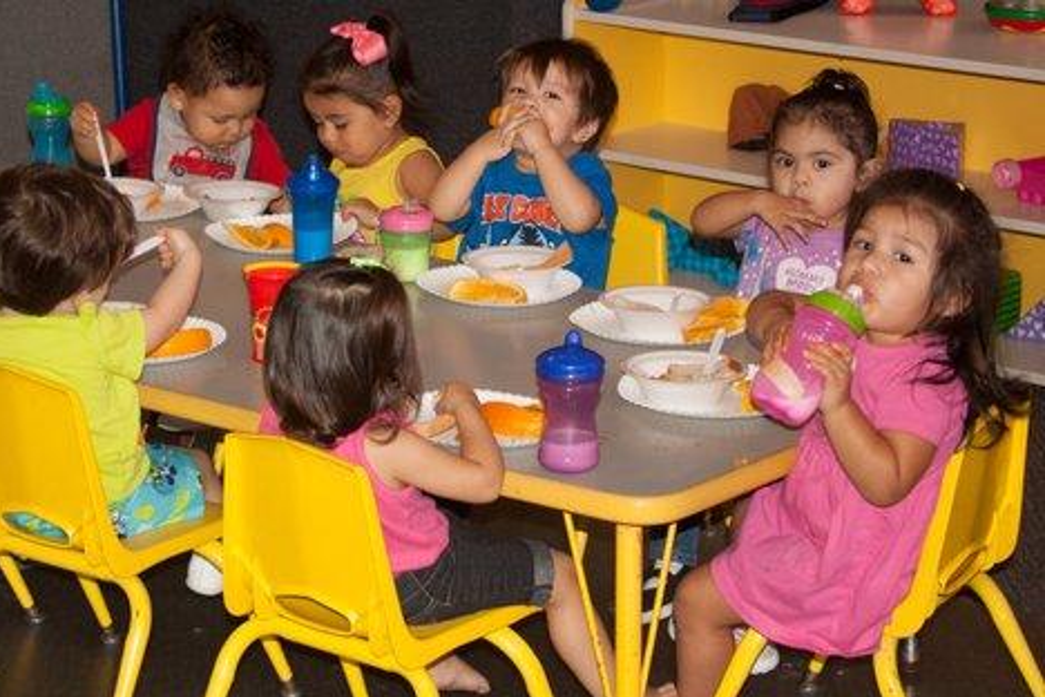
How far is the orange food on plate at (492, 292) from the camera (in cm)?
376.2
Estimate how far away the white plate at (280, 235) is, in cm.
421.5
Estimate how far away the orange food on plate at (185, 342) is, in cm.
357.6
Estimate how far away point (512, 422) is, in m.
3.154
